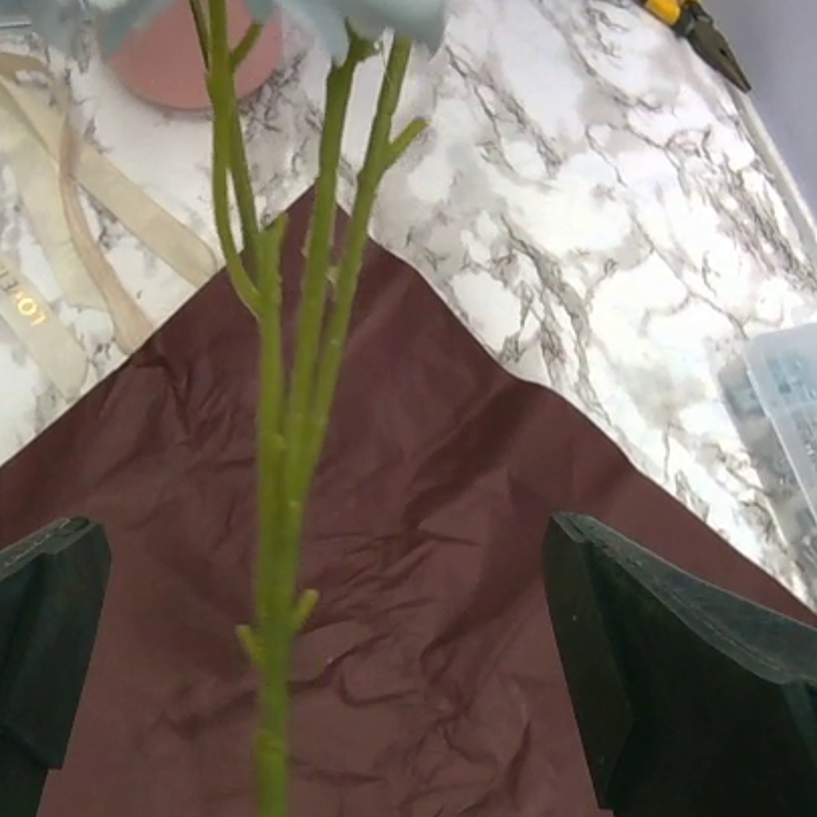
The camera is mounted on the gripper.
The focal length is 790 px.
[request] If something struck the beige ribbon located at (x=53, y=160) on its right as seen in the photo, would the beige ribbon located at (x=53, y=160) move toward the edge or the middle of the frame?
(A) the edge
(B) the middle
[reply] (A) the edge
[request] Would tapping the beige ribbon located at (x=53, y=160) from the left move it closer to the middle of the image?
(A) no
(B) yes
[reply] (B) yes
